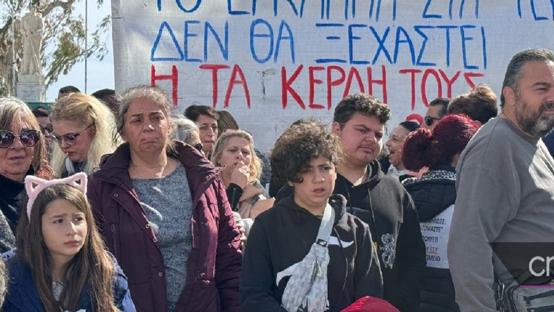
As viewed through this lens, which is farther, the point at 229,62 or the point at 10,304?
the point at 229,62

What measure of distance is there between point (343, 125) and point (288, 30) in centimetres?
276

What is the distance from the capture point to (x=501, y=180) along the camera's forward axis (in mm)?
3452

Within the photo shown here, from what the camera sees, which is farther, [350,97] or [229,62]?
[229,62]

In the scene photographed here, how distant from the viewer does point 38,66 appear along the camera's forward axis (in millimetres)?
39201

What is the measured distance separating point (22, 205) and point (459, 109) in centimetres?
249

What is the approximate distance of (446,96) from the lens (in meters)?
6.91

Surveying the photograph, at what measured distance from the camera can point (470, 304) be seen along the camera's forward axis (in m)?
3.42

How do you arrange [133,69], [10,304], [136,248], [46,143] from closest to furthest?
[10,304], [136,248], [46,143], [133,69]

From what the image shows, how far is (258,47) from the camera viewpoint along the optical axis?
6.83 metres

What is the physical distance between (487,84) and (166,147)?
3488 mm

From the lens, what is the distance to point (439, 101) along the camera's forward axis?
21.2 feet

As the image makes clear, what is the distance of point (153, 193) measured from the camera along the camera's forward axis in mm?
3978

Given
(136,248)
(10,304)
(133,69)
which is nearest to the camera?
(10,304)

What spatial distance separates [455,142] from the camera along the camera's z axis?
4258mm

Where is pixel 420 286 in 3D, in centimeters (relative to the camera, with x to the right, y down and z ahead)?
(60, 55, 409)

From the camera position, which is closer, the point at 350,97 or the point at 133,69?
the point at 350,97

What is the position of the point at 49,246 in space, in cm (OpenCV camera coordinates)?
(-76, 30, 331)

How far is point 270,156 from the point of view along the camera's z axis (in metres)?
3.85

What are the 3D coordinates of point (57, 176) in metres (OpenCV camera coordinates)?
(-0.94, 0.09, 4.26)

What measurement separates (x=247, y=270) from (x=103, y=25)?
38.4 meters

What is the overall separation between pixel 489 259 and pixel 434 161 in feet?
3.07

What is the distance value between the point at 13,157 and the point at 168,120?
645 millimetres
